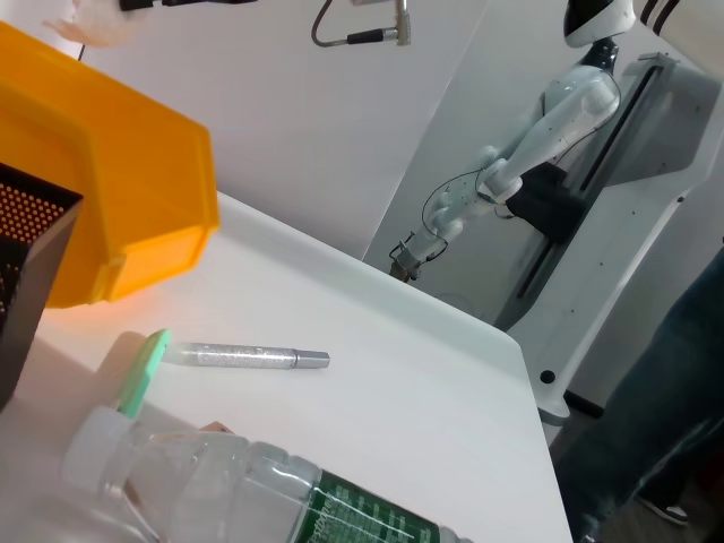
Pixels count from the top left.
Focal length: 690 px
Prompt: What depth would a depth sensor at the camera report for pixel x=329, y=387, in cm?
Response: Approx. 48.0 centimetres

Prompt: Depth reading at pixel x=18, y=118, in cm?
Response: Approx. 36.6 centimetres

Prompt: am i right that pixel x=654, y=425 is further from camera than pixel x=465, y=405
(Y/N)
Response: Y

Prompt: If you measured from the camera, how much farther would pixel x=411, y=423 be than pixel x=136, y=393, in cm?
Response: Approx. 13.0 centimetres

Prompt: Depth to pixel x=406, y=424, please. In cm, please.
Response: Approx. 48.2 centimetres

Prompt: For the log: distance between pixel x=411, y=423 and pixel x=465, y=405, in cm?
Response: Approx. 8.5 centimetres

